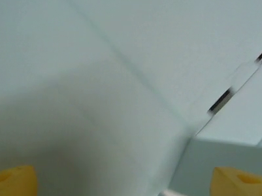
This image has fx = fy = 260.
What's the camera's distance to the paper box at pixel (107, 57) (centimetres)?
That's 14 cm.

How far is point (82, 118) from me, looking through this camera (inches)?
Approximately 5 in.

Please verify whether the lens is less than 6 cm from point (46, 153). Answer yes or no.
No

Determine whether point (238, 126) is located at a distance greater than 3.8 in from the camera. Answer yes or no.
Yes

